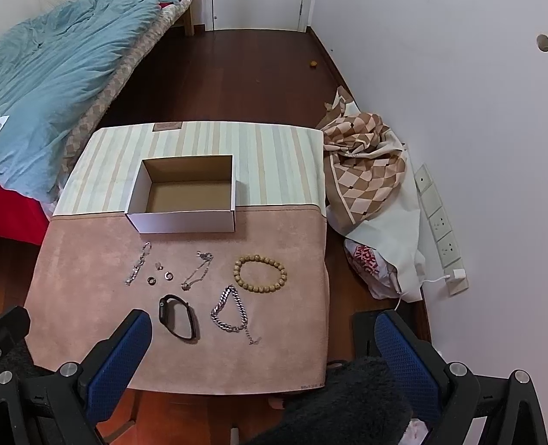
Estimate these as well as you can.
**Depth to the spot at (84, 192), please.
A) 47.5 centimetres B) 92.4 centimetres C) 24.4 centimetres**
A)

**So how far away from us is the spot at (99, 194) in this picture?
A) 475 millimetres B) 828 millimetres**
A)

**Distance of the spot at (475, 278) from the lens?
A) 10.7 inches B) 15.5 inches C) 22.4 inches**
C)

